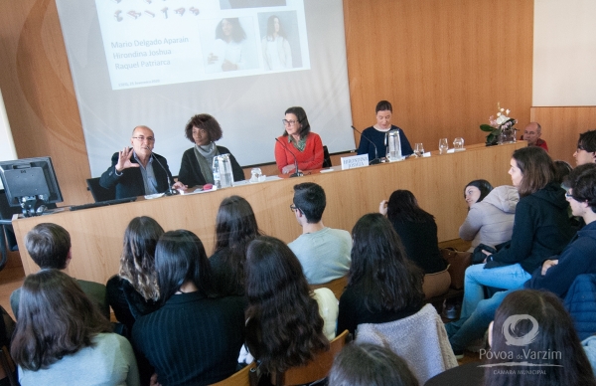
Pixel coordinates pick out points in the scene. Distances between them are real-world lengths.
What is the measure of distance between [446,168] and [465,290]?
3.63 feet

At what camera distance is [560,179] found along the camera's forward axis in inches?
86.4

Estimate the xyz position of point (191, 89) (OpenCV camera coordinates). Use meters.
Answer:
(-0.93, -0.90, 3.77)

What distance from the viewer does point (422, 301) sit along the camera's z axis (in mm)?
1440

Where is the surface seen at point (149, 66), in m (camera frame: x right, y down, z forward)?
(-1.18, -1.01, 3.45)

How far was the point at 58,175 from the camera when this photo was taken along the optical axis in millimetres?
3734

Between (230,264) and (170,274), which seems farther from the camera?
(230,264)

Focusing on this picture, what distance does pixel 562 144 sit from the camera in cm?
474

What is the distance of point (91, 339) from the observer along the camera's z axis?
4.02ft

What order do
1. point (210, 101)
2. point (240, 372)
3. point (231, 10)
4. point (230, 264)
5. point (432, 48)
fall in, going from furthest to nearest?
point (432, 48) > point (210, 101) > point (231, 10) > point (230, 264) > point (240, 372)

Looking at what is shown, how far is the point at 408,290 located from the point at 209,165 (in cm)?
205

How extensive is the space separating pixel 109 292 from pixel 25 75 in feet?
8.85

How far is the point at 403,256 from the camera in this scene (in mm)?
1486

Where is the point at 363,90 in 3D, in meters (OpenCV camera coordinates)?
(0.68, -1.07, 4.51)

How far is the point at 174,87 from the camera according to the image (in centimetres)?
367

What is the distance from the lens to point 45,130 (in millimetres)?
3686

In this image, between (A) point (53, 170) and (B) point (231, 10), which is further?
(B) point (231, 10)

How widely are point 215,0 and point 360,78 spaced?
70.3 inches

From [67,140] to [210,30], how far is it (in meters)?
1.58

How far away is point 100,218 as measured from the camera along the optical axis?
2457 mm

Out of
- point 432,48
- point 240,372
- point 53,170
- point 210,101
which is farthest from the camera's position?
point 432,48

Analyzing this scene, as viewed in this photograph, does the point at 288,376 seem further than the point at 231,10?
No

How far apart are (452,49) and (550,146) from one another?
157 cm
